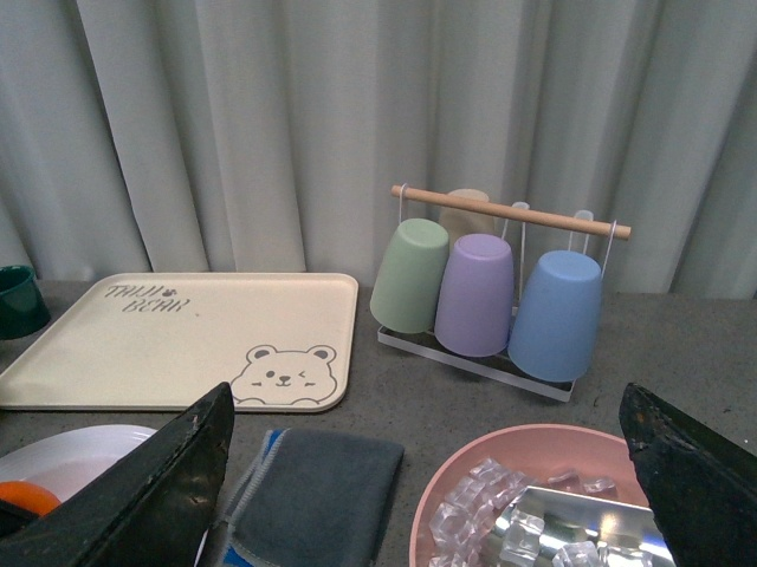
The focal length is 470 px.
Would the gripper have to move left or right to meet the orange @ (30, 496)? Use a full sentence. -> Aligning the TCP with the orange @ (30, 496) requires a shift to the left.
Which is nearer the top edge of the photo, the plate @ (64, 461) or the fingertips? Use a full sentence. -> The fingertips are closer to the top edge than the plate @ (64, 461).
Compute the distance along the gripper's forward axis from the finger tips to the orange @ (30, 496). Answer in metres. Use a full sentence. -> The along-axis distance from the fingertips to the orange @ (30, 496) works out to 0.139 m.
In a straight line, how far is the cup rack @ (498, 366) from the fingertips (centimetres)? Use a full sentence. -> The gap between the jaw tips and the cup rack @ (498, 366) is about 42.4 cm.
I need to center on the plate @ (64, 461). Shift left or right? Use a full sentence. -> From the hand's current position, the plate @ (64, 461) is to the left.
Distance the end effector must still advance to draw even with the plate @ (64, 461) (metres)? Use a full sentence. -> For the fingertips to be even with the plate @ (64, 461), the arm must advance 0.197 m.
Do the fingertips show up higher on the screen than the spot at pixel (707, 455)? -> Yes.
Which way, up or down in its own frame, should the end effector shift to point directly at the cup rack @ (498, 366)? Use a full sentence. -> To aim directly at the cup rack @ (498, 366), the end effector must shift, in its own frame, down.
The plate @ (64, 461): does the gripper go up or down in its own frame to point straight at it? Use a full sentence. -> In the gripper's own frame, the vertical direction toward the plate @ (64, 461) is down.
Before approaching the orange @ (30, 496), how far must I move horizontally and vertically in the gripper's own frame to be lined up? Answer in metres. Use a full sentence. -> Aligning the claw with the orange @ (30, 496) in gripper coordinates takes 0.259 m left and 0.227 m down.
